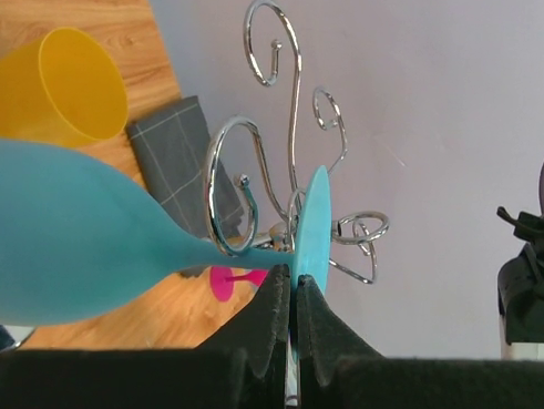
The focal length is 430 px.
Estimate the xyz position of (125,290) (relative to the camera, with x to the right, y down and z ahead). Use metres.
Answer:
(-0.054, 0.032, 0.160)

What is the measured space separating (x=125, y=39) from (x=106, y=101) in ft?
1.057

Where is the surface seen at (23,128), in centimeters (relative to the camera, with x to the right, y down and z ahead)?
(-17.8, -5.5, 32.0)

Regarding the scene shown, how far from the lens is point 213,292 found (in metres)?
0.728

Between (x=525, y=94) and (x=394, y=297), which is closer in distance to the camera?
(x=525, y=94)

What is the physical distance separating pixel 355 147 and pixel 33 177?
62.7 centimetres

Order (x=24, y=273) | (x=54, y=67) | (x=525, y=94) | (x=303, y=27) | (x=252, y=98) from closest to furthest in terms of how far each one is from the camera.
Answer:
(x=24, y=273), (x=54, y=67), (x=525, y=94), (x=303, y=27), (x=252, y=98)

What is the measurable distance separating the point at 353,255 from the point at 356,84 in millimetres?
312

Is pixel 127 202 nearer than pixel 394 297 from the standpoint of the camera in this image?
Yes

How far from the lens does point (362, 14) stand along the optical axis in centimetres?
66.1

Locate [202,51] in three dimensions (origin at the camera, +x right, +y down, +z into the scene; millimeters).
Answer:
(-120, -264, 765)

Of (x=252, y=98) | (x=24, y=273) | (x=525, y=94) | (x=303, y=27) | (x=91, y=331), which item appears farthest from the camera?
(x=252, y=98)

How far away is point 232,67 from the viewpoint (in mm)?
758

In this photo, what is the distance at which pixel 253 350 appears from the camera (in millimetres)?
77

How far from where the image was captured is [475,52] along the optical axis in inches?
24.68

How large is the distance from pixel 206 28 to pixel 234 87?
0.105 meters

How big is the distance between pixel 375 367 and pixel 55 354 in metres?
0.025

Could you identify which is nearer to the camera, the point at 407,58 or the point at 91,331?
the point at 91,331

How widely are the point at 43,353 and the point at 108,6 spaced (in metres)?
0.681

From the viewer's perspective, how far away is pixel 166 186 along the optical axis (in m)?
0.631

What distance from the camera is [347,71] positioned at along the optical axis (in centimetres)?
69.8

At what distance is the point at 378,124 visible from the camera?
712 millimetres

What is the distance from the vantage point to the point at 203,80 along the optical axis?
2.571ft
